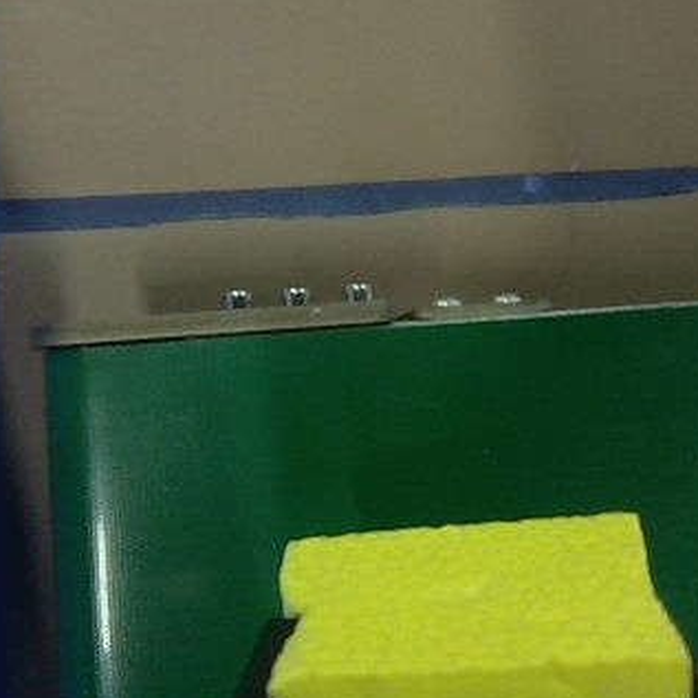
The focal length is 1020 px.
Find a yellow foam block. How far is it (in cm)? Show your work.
Location: (481, 679)
Edges: (274, 673), (690, 673)
Size in the image = 690 - 274 = 416 px
True size ≈ 5.3 cm
Depth = focal length · true size / size in the image = 1020 · 5.3 / 416 = 13.0 cm
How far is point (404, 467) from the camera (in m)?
0.233
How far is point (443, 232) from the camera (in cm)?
30.8
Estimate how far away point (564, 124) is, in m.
0.315
